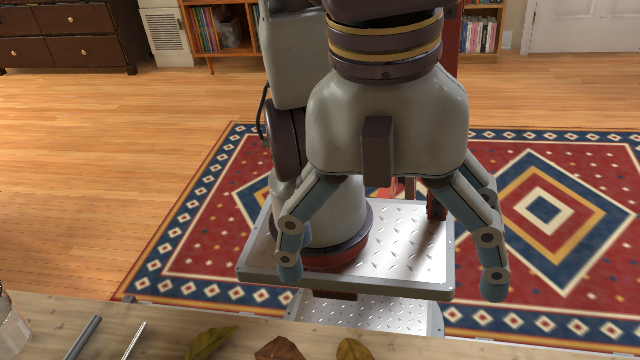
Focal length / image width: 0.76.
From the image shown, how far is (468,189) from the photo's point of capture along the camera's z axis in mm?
280

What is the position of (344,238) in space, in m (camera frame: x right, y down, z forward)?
(0.038, 0.091, 0.761)

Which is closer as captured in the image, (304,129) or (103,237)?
(304,129)

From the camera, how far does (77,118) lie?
3.227 metres

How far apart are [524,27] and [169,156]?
7.947ft

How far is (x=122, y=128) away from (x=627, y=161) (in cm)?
278.7

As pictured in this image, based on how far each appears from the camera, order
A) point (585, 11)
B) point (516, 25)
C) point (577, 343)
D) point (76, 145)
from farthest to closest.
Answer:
point (516, 25)
point (585, 11)
point (76, 145)
point (577, 343)

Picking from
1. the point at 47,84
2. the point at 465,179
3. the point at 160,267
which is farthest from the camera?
the point at 47,84

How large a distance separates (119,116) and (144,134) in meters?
0.359

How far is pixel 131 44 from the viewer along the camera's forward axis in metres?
3.649

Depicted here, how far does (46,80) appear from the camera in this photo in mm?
3810

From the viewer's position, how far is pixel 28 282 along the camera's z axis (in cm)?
204.1

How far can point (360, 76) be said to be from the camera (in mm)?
243

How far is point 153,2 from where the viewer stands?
3484 millimetres

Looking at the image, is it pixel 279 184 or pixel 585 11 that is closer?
pixel 279 184

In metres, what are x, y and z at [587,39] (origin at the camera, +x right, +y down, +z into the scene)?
(1.765, -0.927, 3.239)

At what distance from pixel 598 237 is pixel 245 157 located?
5.568 feet

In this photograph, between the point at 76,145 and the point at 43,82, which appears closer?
the point at 76,145

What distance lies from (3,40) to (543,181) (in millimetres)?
3888

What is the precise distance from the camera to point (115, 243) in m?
2.187

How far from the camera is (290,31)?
59.7 cm

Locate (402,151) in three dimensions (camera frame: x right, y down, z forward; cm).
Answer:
(4.3, -1.5, 25.8)

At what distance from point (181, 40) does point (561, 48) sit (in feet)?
8.742
